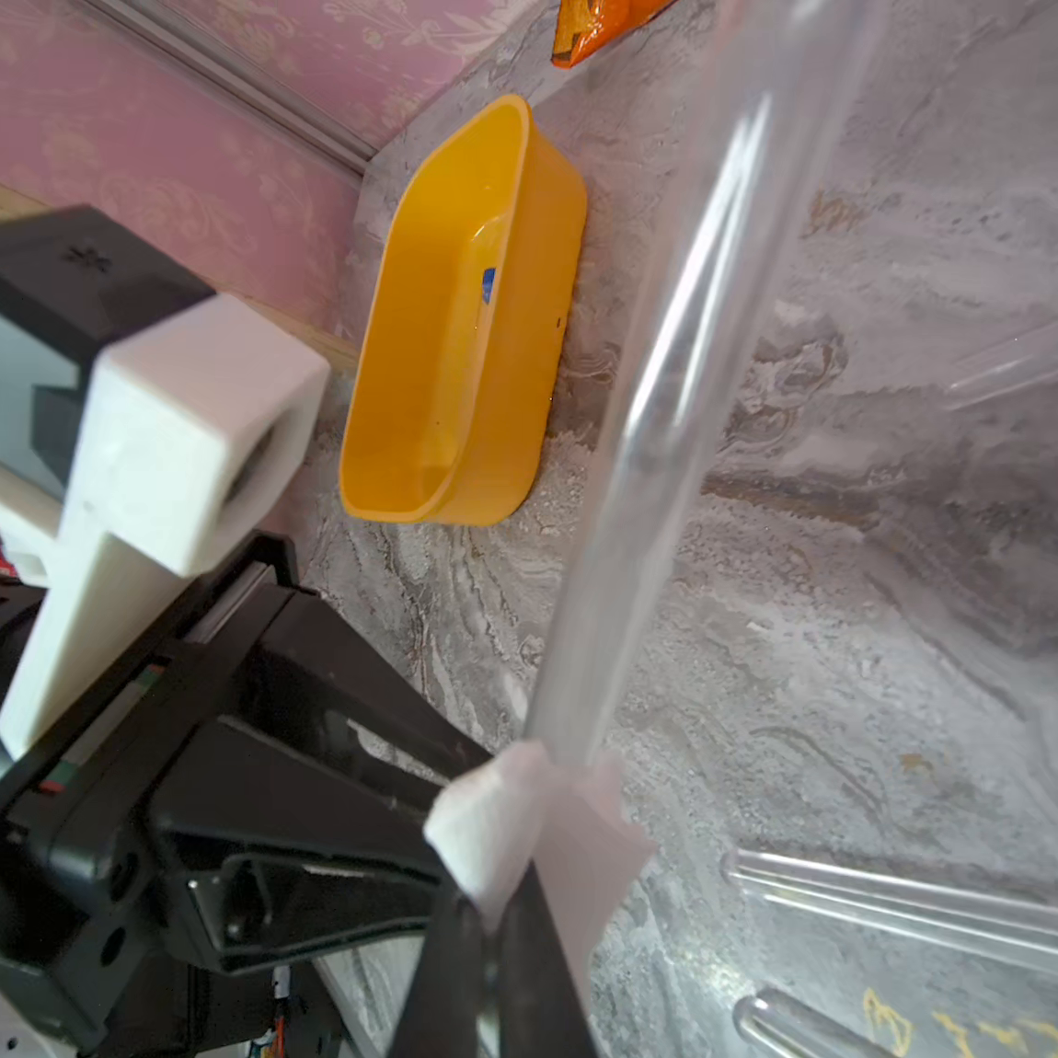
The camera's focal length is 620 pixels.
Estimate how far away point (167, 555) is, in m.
0.092
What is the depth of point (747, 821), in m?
0.238
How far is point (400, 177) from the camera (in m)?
0.648
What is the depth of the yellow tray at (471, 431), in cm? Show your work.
Physical size ≈ 23.2 cm
Edge pixels: (426, 520), (514, 95)
Size in pixels = √((514 − 426)² + (520 − 95)²) = 434 px
Depth = focal length × physical size ÷ size in pixels = 620 × 23.2 ÷ 434 = 33.1 cm
